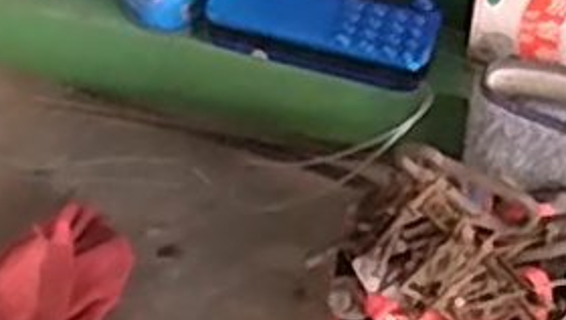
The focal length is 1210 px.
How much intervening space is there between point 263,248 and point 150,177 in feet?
0.254

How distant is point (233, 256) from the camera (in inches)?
25.44

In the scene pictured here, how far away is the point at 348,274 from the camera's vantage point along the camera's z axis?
1.791 ft

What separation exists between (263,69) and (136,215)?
0.106m

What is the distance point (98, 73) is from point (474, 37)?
21.4 centimetres

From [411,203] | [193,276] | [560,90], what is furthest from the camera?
[193,276]

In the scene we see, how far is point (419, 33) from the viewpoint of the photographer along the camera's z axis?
621 mm

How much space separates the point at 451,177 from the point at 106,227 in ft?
0.657

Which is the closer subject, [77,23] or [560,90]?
[560,90]

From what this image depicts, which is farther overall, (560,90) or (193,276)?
(193,276)

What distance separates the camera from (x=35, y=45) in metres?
0.685

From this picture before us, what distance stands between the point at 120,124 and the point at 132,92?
0.066 ft

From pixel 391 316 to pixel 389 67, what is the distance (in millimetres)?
136

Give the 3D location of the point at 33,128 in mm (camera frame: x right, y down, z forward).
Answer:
(-144, -18, 694)

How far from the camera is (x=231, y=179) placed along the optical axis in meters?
0.663

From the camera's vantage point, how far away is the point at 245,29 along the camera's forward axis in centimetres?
62.5

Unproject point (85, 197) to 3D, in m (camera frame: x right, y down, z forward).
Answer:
(-0.110, 0.021, 0.669)

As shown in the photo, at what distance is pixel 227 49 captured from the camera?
647mm

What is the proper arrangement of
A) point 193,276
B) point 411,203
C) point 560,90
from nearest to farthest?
1. point 411,203
2. point 560,90
3. point 193,276

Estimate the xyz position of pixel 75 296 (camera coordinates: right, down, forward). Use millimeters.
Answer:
(-107, 70, 620)

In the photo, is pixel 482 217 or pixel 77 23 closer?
pixel 482 217

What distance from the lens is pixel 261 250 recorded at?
64.4cm

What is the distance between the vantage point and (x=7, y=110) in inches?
27.72
